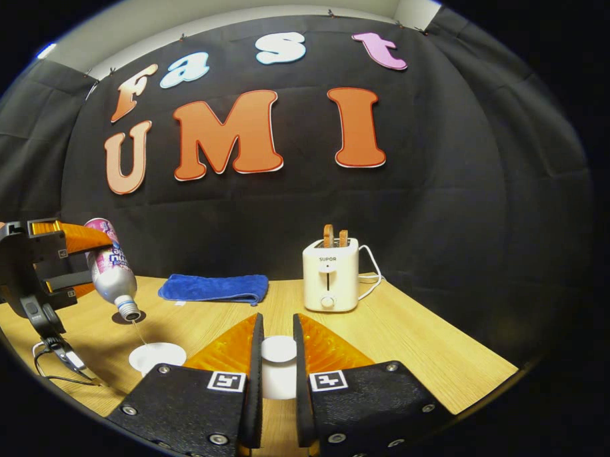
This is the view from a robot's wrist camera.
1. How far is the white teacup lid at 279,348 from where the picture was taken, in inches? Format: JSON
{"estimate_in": 4}
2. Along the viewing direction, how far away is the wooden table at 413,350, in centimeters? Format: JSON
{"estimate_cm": 22}
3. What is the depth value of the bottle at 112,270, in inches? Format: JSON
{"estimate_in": 8}
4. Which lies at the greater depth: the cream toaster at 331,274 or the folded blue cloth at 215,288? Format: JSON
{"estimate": "folded blue cloth"}
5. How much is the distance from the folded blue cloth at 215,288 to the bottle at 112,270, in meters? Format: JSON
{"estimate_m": 0.42}
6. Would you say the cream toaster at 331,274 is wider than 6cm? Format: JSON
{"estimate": true}
